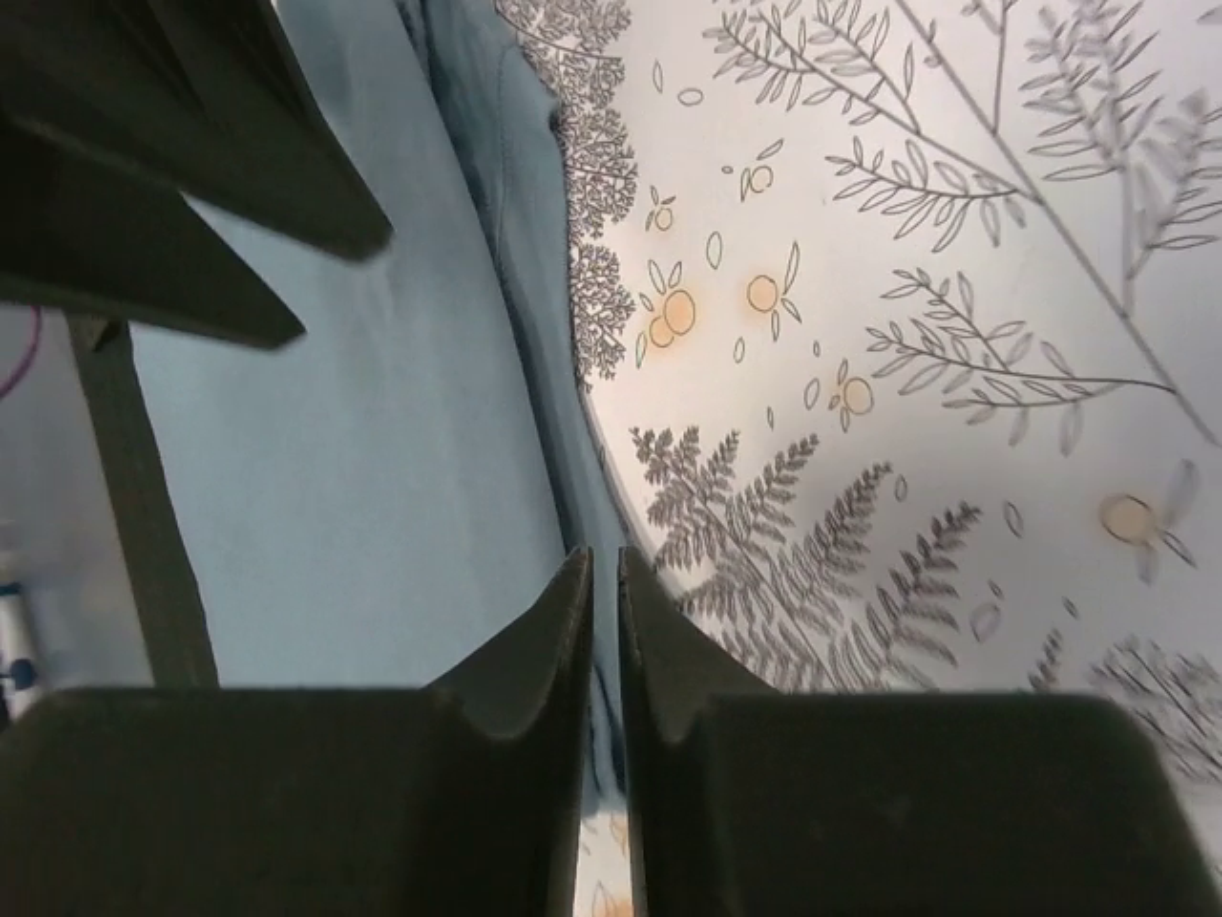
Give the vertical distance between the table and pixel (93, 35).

Its height is 116mm.

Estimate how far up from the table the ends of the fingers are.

I'd estimate 52mm.

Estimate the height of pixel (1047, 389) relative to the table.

Its height is 0mm.

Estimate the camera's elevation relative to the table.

It's 163mm up.

